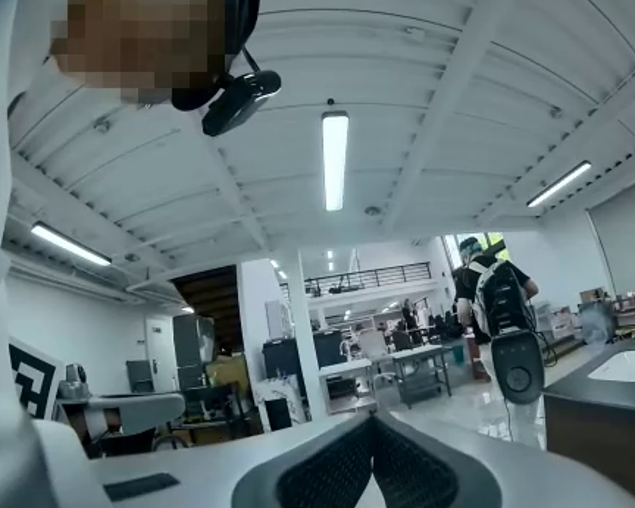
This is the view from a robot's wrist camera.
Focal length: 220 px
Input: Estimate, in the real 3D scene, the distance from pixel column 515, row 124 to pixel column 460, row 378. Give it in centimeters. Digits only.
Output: 360.8
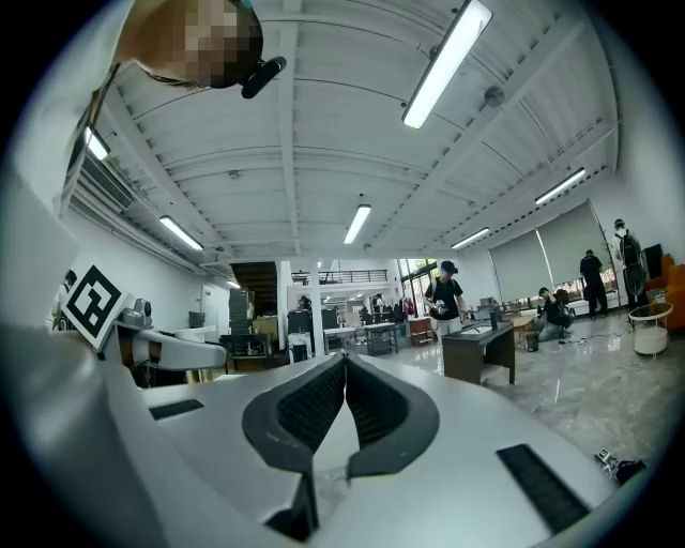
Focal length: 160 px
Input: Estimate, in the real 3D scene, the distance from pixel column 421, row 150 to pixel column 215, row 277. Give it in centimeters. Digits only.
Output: 673.5
